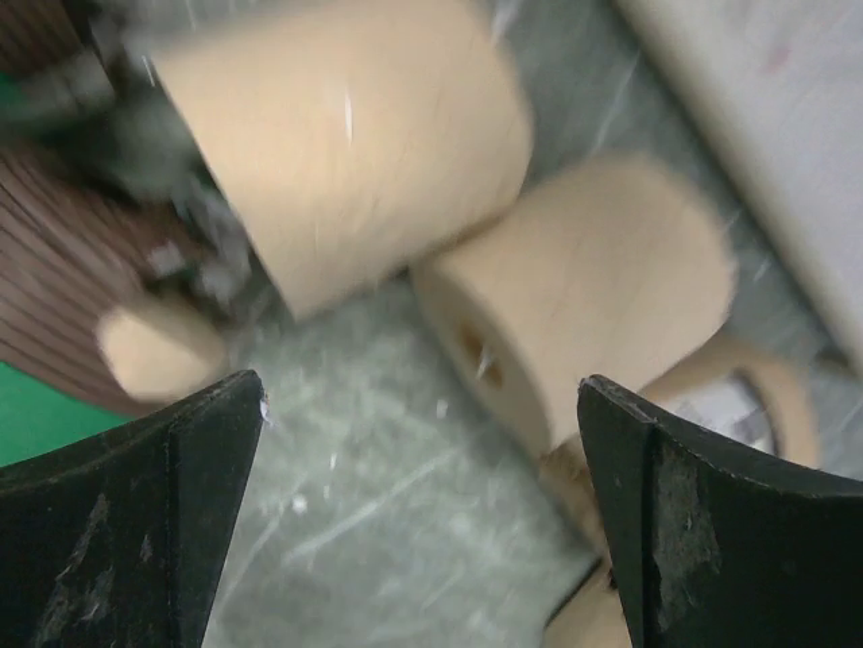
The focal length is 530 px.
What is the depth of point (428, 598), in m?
0.328
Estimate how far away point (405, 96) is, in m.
0.177
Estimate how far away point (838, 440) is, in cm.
45.4
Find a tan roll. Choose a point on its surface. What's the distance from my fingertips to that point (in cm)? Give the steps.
Where the fingertips would meet: at (430, 380), depth ~ 14.9 cm
Tan roll: at (360, 127), depth ~ 17.2 cm
Forward = object depth - fingertip depth = 17.2 - 14.9 = 2.3 cm
Right of the fingertips ~ -2.3 cm
Down from the fingertips ~ -7.9 cm
Straight-line distance = sqrt(forward**2 + right**2 + down**2) = sqrt(2.3**2 + (-2.3)**2 + (-7.9)**2) = 8.5 cm
